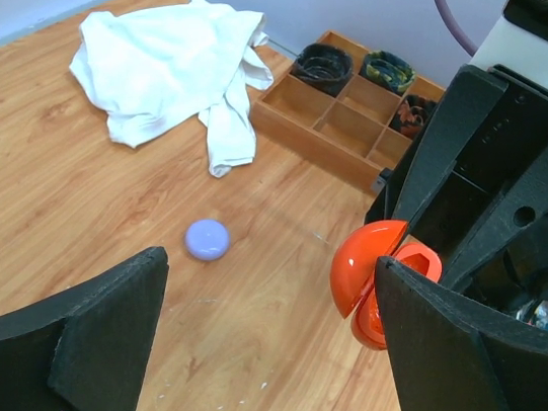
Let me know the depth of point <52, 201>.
The depth is 44.2 cm.
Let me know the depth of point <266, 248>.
The depth is 47.2 cm.
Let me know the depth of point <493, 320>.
The depth is 8.4 cm.
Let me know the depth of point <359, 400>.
The depth is 39.5 cm.
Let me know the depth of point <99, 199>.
The depth is 45.8 cm.
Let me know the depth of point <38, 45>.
The depth is 58.2 cm.
